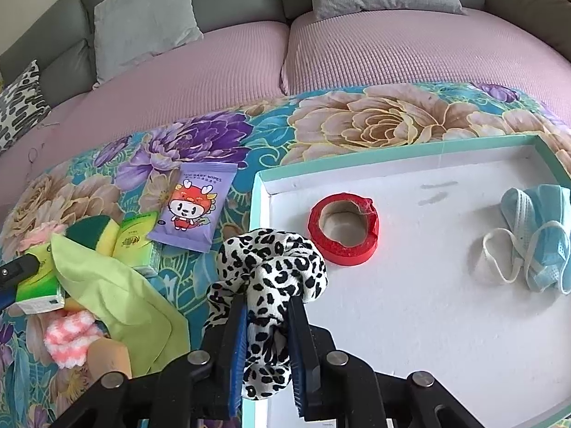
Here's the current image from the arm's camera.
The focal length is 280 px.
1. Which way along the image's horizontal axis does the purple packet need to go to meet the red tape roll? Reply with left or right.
right
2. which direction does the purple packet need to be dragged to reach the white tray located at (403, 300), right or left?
right
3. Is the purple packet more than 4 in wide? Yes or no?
no
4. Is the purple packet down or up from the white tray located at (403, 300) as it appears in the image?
up
